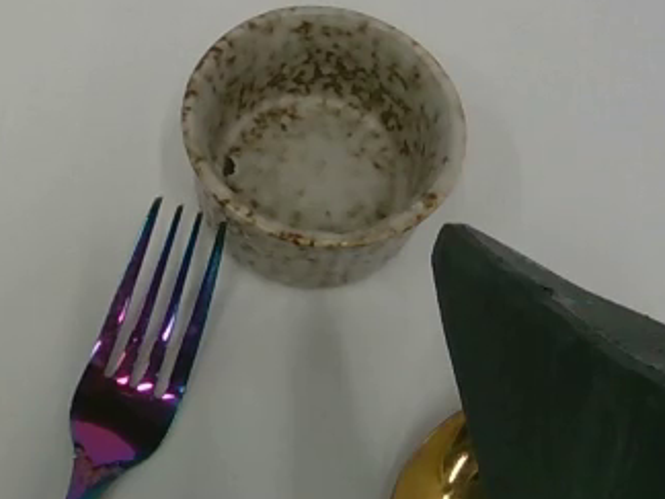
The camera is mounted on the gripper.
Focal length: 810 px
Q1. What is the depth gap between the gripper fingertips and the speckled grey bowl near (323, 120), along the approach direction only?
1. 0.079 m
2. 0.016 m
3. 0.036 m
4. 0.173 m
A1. 1.

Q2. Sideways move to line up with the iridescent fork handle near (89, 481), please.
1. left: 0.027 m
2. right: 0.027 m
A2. 1.

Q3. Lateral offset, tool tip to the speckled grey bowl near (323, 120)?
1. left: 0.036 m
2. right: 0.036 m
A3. 2.

